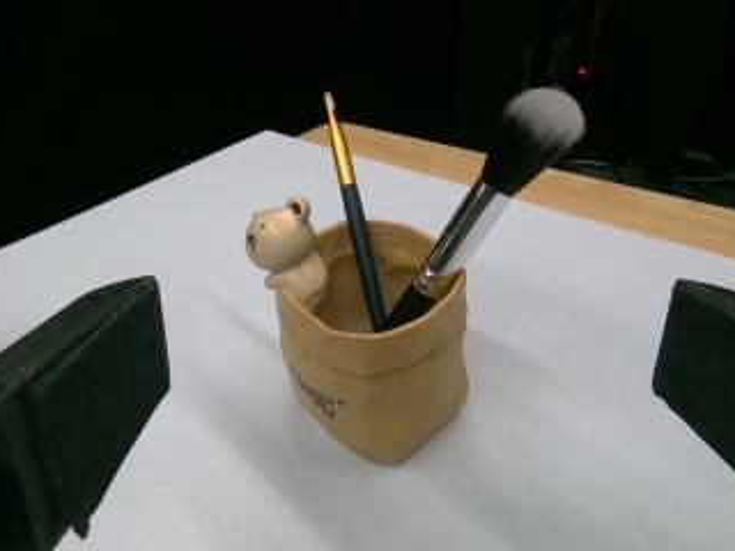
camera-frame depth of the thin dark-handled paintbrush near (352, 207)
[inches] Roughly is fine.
Maybe 9 in.
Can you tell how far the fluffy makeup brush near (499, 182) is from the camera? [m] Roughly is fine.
Estimated at 0.16 m.
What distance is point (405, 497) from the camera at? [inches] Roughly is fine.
Approximately 8 in.
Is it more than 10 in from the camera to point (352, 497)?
no
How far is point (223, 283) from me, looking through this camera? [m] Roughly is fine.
About 0.33 m.
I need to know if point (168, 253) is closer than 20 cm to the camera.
no
